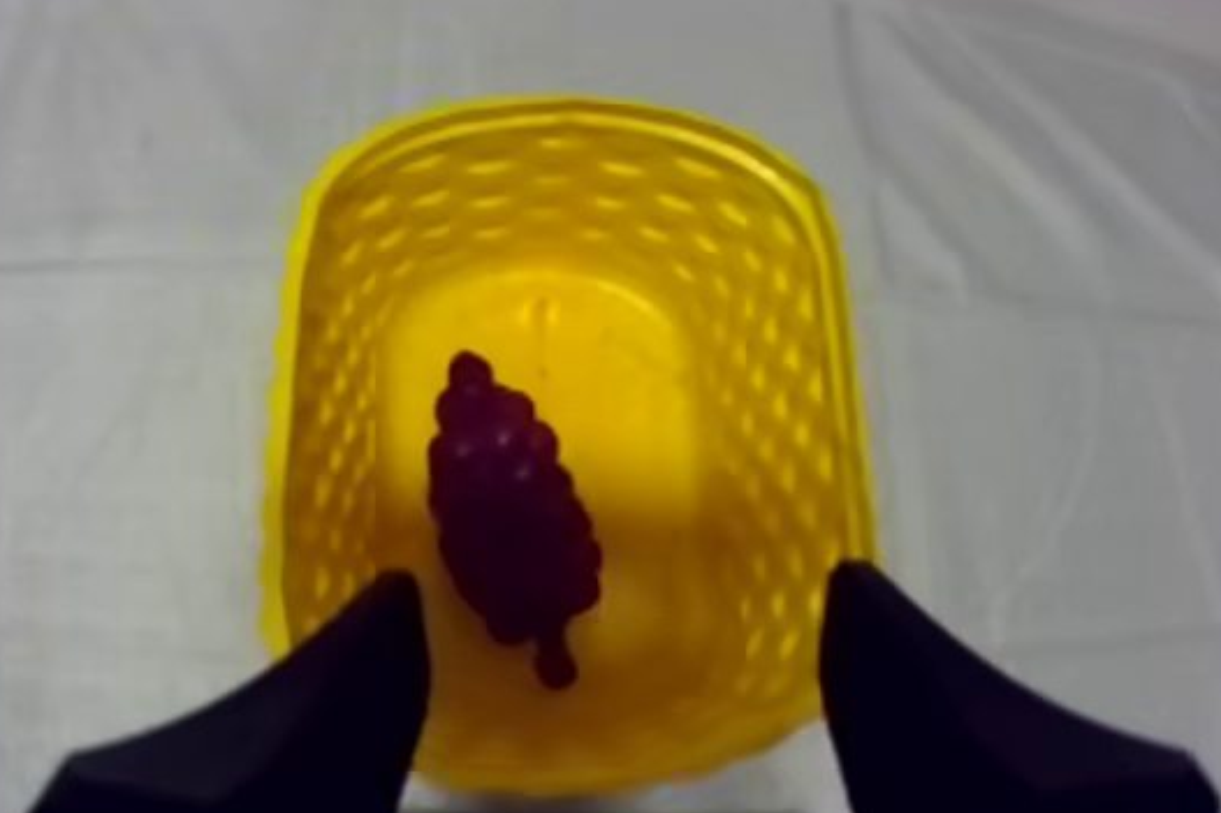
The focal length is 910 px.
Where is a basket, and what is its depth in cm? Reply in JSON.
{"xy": [550, 126], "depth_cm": 29.3}
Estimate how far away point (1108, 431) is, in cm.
41.2
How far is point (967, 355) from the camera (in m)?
0.409
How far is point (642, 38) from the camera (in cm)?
43.1
